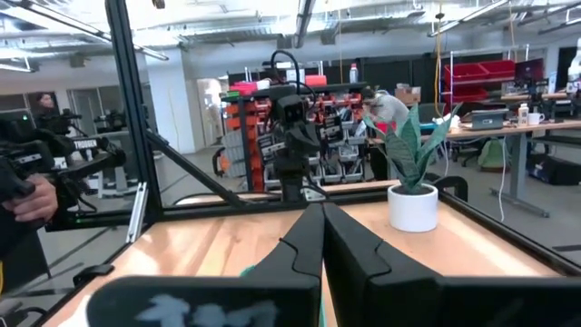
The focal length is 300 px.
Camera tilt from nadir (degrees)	76
